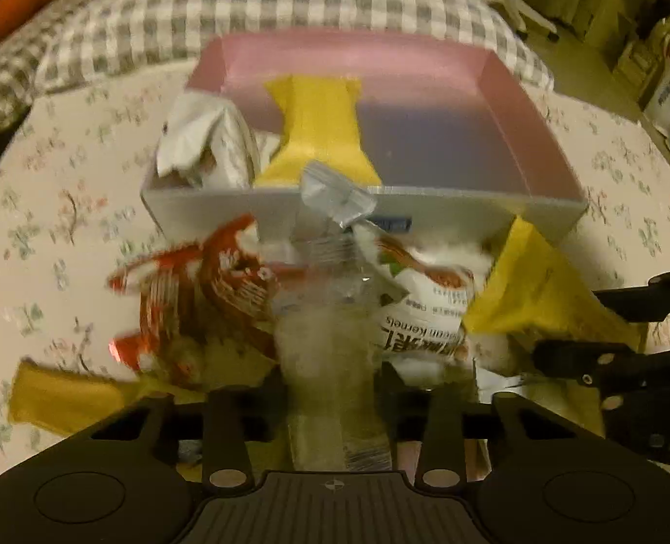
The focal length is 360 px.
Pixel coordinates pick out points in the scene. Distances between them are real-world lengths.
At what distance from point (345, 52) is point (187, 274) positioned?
0.815 feet

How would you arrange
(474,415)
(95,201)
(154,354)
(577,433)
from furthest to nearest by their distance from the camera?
(95,201), (154,354), (474,415), (577,433)

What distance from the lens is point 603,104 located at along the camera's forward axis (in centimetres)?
103.7

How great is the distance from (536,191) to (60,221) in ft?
1.123

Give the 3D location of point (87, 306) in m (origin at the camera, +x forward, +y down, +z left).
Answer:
(0.179, 0.019, 0.146)

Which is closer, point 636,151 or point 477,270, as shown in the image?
point 477,270

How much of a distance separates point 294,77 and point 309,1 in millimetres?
150

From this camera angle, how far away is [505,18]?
4.042 ft

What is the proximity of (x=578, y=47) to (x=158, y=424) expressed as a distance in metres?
2.231

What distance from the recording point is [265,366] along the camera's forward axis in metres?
0.172

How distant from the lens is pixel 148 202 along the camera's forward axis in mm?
169

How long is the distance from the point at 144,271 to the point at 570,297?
0.665 ft

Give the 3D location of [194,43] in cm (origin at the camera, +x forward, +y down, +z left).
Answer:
(29.0, -22.8, 13.9)

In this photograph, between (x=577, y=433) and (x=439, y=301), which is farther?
(x=439, y=301)

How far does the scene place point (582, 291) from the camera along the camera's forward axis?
14.5 centimetres

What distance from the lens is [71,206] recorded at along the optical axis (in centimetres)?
21.2

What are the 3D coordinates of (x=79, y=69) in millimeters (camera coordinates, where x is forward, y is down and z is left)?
(264, -213, 264)

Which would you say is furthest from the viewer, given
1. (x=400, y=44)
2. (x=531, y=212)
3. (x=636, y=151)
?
(x=636, y=151)

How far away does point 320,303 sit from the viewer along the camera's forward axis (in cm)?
13.4

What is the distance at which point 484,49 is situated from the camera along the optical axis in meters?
0.273

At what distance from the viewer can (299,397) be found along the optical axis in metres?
0.127

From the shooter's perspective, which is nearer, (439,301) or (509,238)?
(439,301)

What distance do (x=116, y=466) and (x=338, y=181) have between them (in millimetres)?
138
